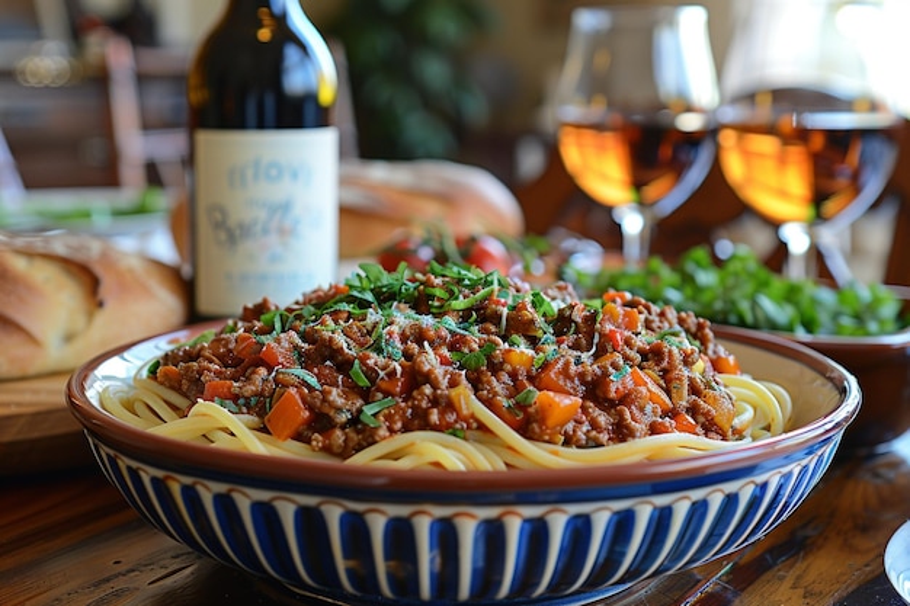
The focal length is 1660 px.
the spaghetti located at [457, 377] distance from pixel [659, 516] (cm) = 10
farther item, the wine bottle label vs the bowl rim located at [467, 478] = wine bottle label
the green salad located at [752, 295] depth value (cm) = 81
